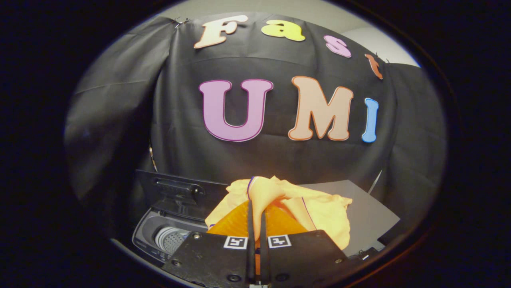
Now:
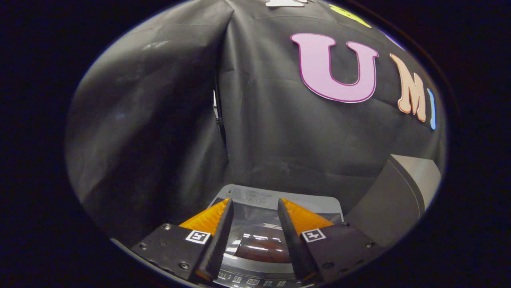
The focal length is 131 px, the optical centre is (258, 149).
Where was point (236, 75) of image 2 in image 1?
[158, 127]
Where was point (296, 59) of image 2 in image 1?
[201, 107]
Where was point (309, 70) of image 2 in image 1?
[209, 117]
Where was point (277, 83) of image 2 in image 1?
[188, 129]
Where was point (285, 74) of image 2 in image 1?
[193, 122]
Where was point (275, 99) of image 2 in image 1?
[187, 142]
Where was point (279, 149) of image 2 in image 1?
[194, 178]
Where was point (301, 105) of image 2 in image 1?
[204, 146]
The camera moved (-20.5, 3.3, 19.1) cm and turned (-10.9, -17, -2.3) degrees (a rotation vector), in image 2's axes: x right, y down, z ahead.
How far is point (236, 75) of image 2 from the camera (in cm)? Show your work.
Same point in image 1: (158, 127)
Lens distortion: too large to triangulate
Estimated depth ≈ 33.1 cm
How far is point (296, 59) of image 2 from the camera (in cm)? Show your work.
Same point in image 1: (201, 107)
Lens distortion: too large to triangulate
Estimated depth ≈ 31.1 cm
